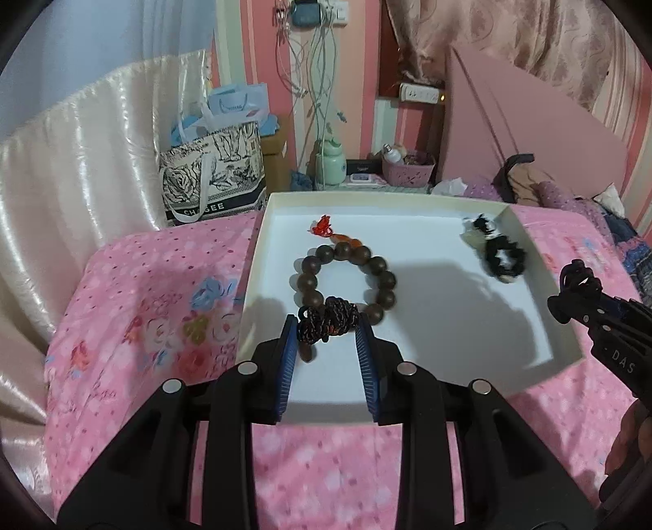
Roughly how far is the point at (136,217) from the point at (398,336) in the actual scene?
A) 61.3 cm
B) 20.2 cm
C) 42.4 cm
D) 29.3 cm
C) 42.4 cm
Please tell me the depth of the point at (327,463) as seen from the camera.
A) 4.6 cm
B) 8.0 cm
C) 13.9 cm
C) 13.9 cm
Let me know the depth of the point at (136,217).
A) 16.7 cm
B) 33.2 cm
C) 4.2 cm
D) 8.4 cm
B) 33.2 cm
